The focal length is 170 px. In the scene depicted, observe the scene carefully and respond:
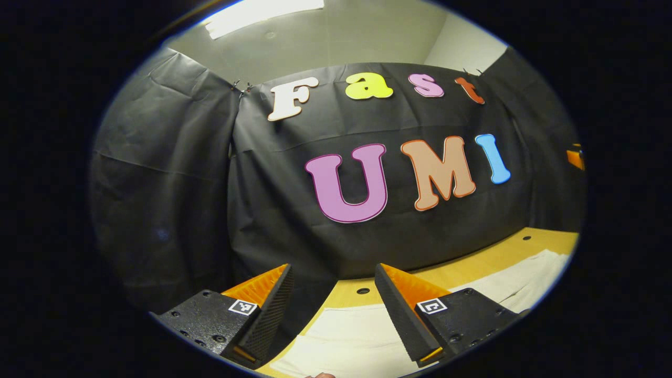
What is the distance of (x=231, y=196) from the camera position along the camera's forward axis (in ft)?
2.182

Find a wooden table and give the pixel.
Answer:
(472, 270)

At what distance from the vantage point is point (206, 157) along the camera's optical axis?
0.533m

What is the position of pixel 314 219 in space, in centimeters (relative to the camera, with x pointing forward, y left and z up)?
(62.0, 8.2, -11.7)

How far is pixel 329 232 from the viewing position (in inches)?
24.31

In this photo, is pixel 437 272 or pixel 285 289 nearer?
pixel 285 289

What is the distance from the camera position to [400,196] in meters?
0.573

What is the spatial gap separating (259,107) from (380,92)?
59.3cm

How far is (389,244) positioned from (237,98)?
1.125m

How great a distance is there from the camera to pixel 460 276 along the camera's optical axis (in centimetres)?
42.0

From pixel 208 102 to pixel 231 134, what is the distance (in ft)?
0.792

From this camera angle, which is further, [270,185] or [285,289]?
[270,185]

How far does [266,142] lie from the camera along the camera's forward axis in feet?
2.166

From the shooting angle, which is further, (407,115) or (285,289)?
(407,115)

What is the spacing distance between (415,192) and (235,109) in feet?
3.237

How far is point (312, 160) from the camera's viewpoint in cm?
62.3

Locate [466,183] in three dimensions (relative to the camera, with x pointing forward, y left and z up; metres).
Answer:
(0.544, -0.539, 0.042)

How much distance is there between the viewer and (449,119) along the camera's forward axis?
59.1 cm
